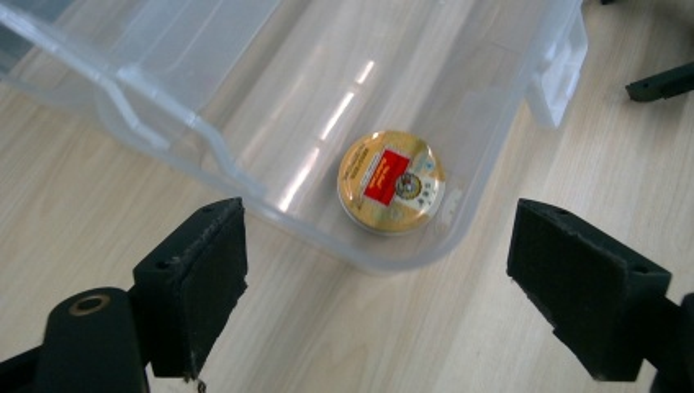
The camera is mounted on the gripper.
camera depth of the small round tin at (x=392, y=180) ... 23.2 cm
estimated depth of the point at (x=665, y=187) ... 25.3 cm
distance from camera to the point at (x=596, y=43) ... 29.2 cm
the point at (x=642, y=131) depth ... 26.6 cm
